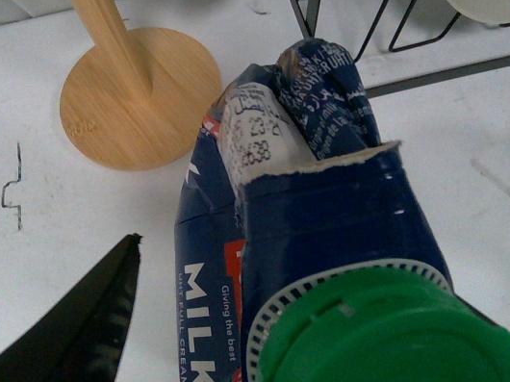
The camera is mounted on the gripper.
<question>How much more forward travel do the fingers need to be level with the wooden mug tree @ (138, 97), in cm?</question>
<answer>19.0 cm.</answer>
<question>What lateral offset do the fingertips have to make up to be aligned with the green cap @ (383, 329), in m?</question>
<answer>0.011 m to the right.</answer>
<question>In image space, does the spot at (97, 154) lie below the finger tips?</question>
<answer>No.</answer>
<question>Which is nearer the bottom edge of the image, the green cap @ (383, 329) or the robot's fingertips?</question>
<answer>The green cap @ (383, 329).</answer>
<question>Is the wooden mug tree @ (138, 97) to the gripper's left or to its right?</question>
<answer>Left.</answer>
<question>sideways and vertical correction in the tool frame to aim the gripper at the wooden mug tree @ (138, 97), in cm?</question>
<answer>6.1 cm to the left / 3.5 cm down.</answer>
